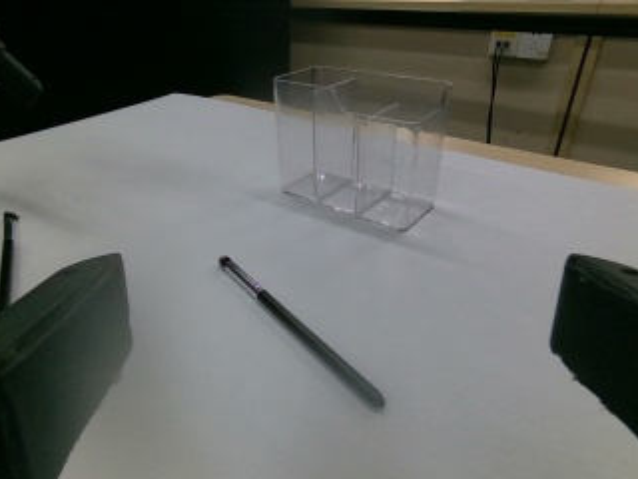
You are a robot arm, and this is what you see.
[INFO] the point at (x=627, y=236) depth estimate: 0.323 metres
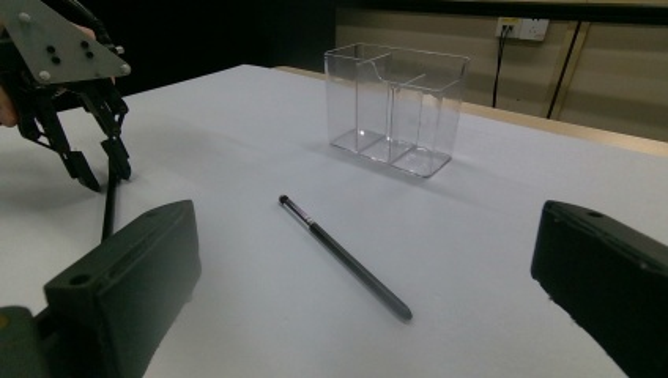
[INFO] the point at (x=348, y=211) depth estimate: 0.284 metres
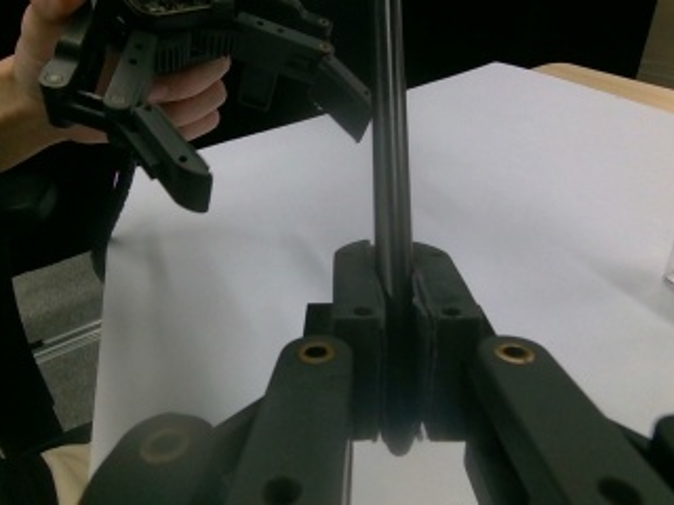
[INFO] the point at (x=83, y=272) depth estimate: 1.645 metres
